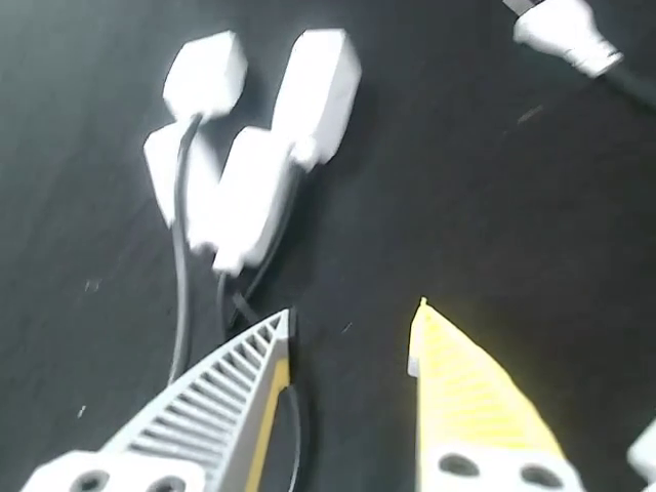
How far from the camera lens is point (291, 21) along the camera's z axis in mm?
246

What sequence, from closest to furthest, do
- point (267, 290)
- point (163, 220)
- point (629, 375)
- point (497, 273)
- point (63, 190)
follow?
point (629, 375)
point (497, 273)
point (267, 290)
point (163, 220)
point (63, 190)

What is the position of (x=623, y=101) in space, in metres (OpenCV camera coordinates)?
(0.116, -0.052, 0.177)

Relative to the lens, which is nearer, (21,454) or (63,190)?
(21,454)

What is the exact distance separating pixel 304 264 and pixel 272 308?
0.070ft

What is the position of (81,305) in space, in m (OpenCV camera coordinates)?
(-0.105, 0.029, 0.208)

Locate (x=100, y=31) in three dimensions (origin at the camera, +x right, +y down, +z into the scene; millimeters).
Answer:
(-133, -129, 289)

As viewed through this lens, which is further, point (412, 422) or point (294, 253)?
point (294, 253)

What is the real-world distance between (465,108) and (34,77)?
259 millimetres

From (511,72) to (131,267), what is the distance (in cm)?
18.4

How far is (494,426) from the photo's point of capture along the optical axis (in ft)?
0.277

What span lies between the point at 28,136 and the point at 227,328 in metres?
0.181

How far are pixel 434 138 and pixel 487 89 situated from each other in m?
0.031

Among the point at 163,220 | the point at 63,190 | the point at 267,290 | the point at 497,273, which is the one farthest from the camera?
the point at 63,190

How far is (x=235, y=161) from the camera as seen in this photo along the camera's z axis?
185mm

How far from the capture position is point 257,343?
0.111 meters

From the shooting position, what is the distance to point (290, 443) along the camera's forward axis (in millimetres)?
161

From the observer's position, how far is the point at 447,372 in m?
0.102

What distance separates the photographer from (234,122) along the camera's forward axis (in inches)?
8.96

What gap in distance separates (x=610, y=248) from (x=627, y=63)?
81 millimetres

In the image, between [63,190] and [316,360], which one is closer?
[316,360]

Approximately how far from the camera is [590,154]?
173mm

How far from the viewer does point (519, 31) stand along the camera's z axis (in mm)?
203
